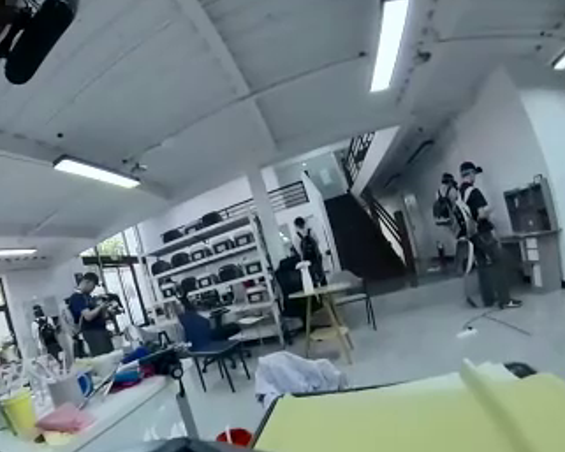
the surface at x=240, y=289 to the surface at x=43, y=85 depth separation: 2.4 meters
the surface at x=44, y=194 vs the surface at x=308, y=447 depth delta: 2.3 meters
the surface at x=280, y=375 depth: 1.2 meters
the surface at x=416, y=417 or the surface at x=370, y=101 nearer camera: the surface at x=416, y=417
